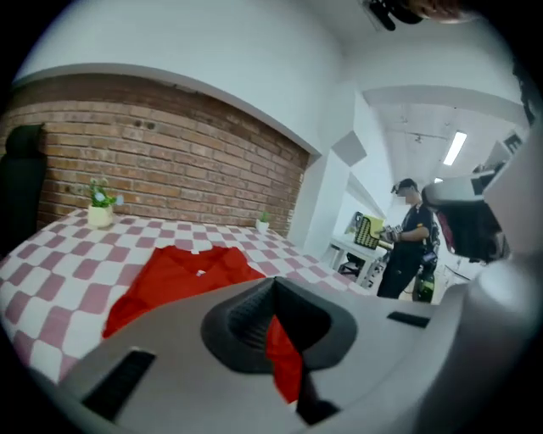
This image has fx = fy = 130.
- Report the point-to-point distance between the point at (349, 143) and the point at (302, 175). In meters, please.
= 0.465
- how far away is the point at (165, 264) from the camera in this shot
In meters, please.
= 0.264
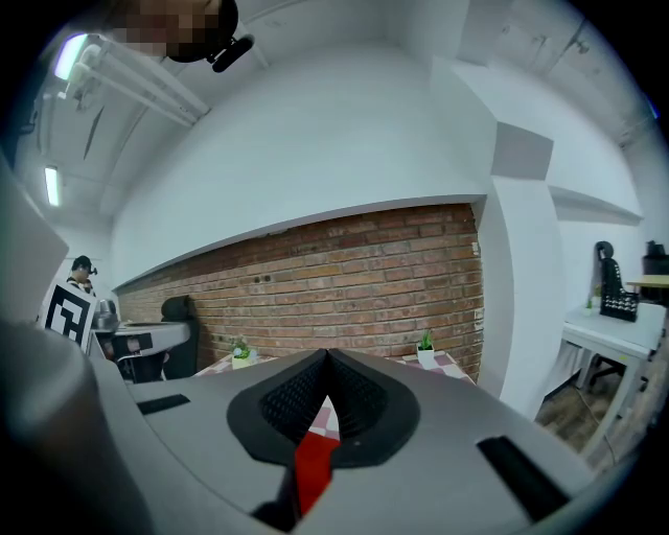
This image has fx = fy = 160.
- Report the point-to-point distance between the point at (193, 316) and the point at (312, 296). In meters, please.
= 0.955
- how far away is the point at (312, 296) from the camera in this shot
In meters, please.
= 0.751
